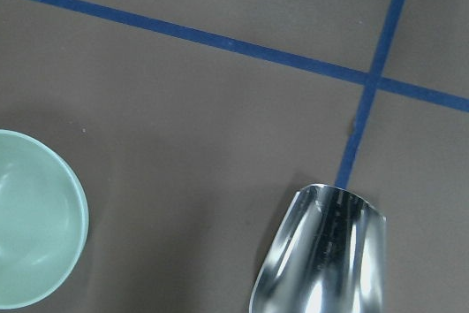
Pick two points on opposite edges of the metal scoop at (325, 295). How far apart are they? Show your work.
Real size: about 9.9 cm
Endpoints: (252, 292), (381, 299)
Size in pixels = sqrt((381 - 252)^2 + (299 - 292)^2) = 129 px
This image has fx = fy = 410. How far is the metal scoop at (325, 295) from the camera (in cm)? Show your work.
Depth = focal length * real size / size in pixels = 410 * 9.9 / 129 = 31.5 cm
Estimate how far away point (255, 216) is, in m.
0.342
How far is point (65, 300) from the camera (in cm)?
36.2
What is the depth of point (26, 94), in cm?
35.8
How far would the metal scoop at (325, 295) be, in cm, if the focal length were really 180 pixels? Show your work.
Depth = focal length * real size / size in pixels = 180 * 9.9 / 129 = 13.8 cm
